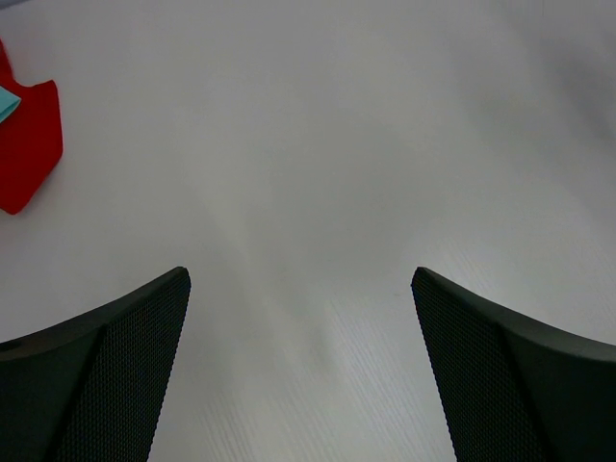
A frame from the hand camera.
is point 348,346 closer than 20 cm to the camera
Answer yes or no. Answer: no
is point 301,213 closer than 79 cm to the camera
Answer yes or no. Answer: yes
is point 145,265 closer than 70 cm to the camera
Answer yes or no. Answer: yes
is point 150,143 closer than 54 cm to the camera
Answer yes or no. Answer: yes
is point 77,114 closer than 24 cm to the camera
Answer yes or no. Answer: no
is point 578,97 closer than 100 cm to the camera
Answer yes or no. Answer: yes
